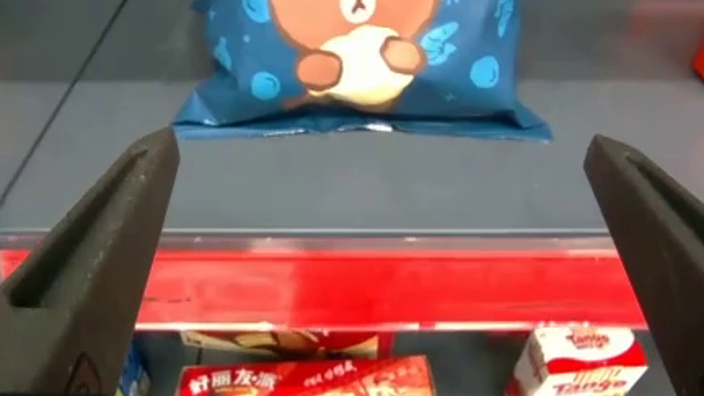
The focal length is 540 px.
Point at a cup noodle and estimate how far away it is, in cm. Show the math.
Pixel: (580, 367)
Edges: (512, 378), (638, 378)
Apparent size = 638 - 512 = 126 px
Actual size ≈ 12.2 cm
Distance from the camera = focal length × actual size / apparent size = 540 × 12.2 / 126 = 52.3 cm
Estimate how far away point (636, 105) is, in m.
0.336
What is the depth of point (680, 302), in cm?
9.0
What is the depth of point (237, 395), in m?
0.507
